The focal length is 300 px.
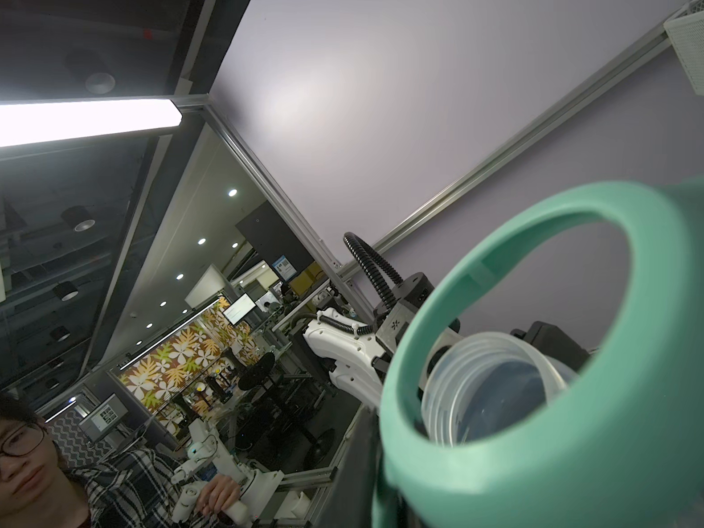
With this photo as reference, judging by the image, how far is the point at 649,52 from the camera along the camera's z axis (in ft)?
1.21

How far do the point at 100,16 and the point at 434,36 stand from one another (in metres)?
2.29

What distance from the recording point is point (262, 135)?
2.601 ft

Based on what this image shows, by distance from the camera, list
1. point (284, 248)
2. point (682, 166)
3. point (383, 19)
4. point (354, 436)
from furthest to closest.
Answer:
point (284, 248)
point (383, 19)
point (682, 166)
point (354, 436)

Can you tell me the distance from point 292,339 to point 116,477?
0.67m

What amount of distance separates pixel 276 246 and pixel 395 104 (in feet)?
1.74

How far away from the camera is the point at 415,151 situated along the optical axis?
616 millimetres

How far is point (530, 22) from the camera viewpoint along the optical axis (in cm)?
44.0

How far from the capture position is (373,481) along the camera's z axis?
0.07 metres

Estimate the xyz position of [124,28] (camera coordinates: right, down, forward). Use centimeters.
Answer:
(-138.5, -135.7, 198.4)

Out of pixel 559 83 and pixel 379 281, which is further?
pixel 559 83

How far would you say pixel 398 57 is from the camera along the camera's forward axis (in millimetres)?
559

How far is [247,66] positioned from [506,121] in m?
0.60

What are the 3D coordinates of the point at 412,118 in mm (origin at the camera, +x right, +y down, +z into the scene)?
(125, -276, 592)

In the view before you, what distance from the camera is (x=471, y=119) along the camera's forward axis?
1.767ft

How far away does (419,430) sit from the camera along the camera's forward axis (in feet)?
0.25

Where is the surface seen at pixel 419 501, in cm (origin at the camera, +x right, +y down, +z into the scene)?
(1.4, 4.6, 6.2)

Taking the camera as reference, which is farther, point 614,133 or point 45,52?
point 45,52

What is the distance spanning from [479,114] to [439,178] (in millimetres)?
133

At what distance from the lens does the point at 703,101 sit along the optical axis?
0.36 meters

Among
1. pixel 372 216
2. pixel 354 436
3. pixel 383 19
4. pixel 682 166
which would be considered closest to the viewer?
pixel 354 436

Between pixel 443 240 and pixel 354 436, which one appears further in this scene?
pixel 443 240

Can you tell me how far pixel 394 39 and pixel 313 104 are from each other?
220 mm
